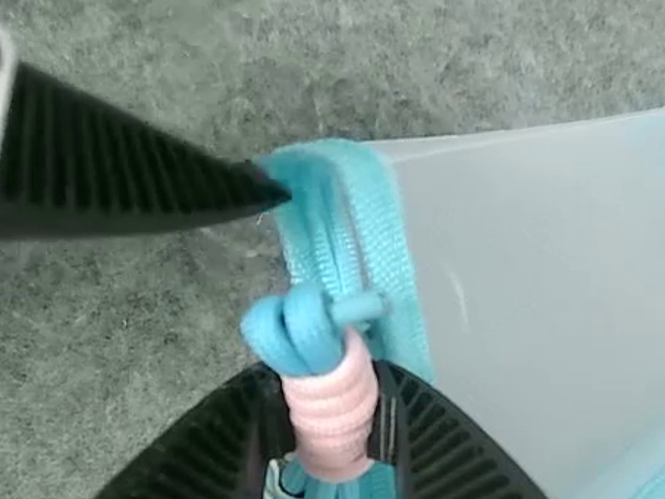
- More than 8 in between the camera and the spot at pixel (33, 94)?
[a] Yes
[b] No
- [b]
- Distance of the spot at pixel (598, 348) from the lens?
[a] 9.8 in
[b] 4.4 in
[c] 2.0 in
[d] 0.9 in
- [a]
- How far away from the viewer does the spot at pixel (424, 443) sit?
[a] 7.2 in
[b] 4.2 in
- [b]
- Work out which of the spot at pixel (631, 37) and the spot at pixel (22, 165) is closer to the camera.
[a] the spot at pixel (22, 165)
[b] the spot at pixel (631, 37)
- [a]
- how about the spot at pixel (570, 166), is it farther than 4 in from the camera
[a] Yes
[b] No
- [a]
